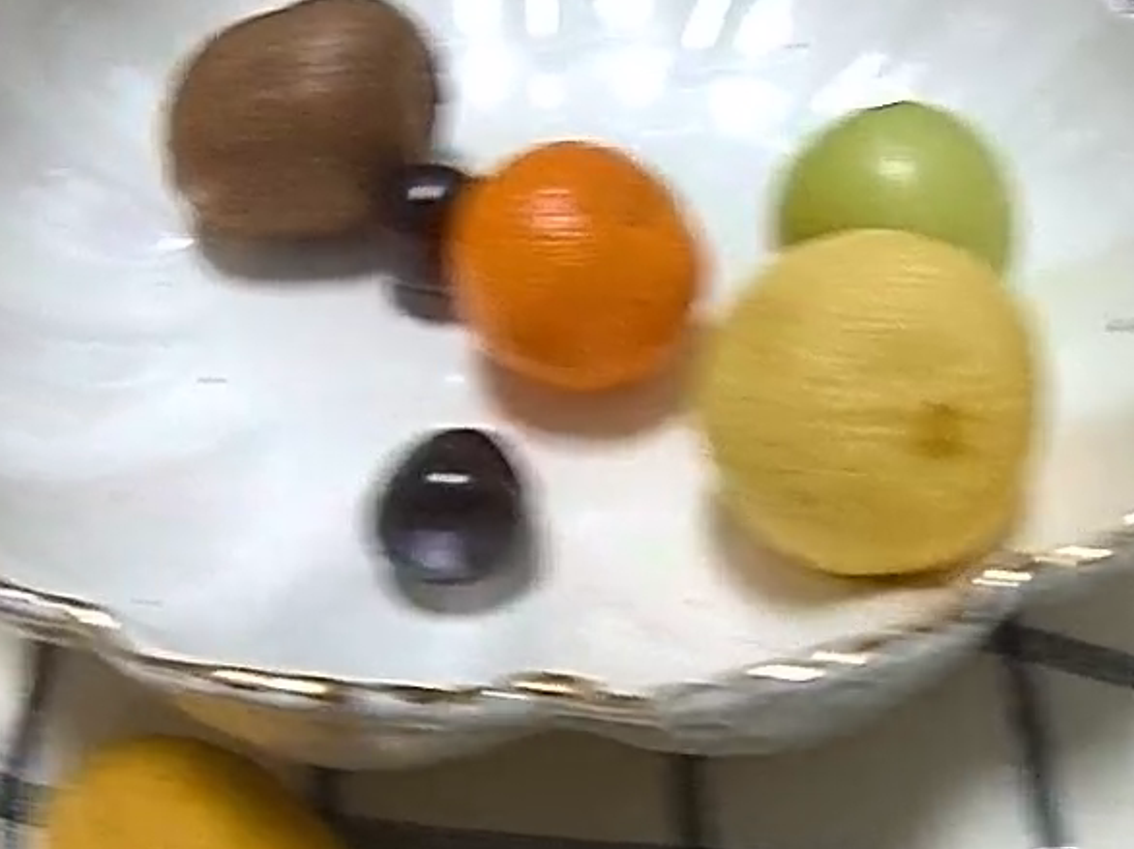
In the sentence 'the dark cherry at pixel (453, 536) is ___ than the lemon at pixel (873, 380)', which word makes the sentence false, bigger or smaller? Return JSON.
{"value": "bigger"}
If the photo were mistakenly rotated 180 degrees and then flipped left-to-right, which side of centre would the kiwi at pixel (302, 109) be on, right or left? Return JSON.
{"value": "left"}
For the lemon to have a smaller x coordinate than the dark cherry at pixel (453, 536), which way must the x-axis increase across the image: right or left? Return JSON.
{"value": "left"}
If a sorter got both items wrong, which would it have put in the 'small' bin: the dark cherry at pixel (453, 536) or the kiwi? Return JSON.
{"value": "the kiwi"}
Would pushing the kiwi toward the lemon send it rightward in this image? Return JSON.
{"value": "yes"}
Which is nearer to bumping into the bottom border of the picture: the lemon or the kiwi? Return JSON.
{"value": "the lemon"}
